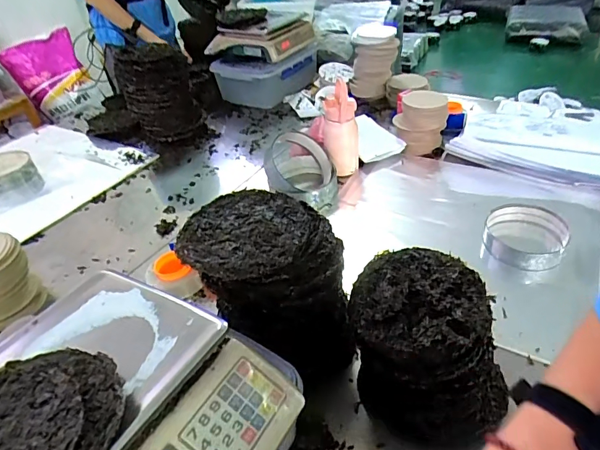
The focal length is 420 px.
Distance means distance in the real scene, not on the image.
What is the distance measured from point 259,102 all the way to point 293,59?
27.1 cm

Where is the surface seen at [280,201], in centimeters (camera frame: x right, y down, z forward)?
(-3.0, -3.8, 68.7)

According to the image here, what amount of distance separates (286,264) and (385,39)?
1.191 m

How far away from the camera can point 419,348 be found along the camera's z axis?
53.7cm

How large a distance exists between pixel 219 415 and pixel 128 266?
65.2cm

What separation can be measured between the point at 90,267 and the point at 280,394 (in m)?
0.707

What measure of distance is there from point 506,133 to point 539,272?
60.5 centimetres

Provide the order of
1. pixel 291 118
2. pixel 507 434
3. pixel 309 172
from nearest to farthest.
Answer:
pixel 507 434, pixel 309 172, pixel 291 118

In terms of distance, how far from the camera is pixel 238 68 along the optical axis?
1572mm

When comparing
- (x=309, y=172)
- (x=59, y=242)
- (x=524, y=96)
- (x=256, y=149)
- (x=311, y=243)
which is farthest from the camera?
(x=524, y=96)

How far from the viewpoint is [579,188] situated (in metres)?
1.084

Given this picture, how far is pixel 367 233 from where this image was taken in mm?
1097

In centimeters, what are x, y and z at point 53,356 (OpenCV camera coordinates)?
(-26.1, 14.1, 47.1)

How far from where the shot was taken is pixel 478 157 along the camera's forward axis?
1.260 metres

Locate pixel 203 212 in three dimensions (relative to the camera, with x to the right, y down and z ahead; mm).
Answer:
(-151, -20, 681)

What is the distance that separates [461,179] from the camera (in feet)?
3.897

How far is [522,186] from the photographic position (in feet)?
3.702

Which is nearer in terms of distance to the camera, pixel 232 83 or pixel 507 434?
pixel 507 434

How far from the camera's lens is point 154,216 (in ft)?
3.800

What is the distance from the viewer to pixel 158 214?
1.166 m

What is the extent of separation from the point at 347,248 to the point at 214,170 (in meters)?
0.511

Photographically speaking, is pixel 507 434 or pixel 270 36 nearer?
pixel 507 434

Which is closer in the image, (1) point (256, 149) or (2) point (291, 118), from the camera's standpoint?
(1) point (256, 149)
